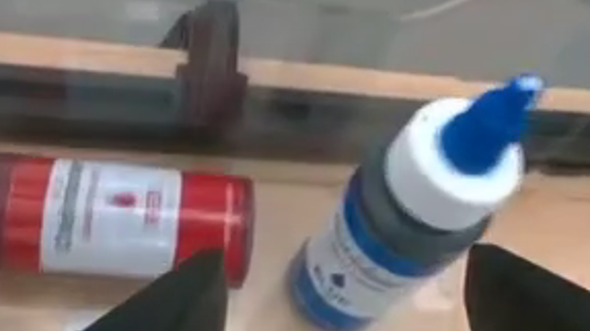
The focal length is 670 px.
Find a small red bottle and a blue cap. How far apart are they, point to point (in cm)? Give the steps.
Small red bottle: pixel (50, 214), depth ≈ 18.9 cm
Blue cap: pixel (484, 130), depth ≈ 14.1 cm
Offset in the image plane ≈ 11.2 cm
Depth offset = 18.9 - 14.1 = 4.8 cm
Distance = √(offset in the image plane² + depth offset²) = √(11.2² + 4.8²) = 12.2 cm
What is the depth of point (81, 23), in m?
0.25
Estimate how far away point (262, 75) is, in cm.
24.7
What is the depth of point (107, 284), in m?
0.21
